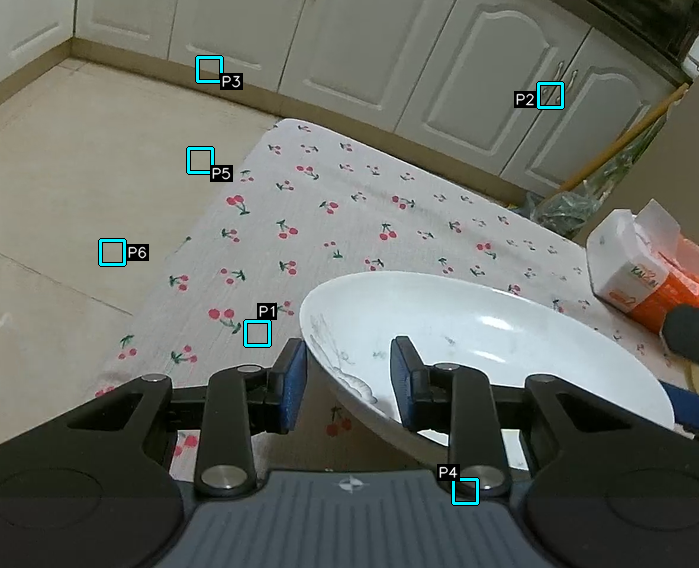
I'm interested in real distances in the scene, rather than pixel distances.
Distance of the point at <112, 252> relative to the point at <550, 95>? My estimate is 130.9 cm.
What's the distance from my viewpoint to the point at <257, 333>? About 23.9 cm from the camera.
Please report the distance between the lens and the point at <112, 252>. 80.7 cm.
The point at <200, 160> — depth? 105.1 cm, roughly.
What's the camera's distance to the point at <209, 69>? It's about 122.7 cm away.
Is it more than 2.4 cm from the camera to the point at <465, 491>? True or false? True.
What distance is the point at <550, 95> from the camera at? 119.2 cm.
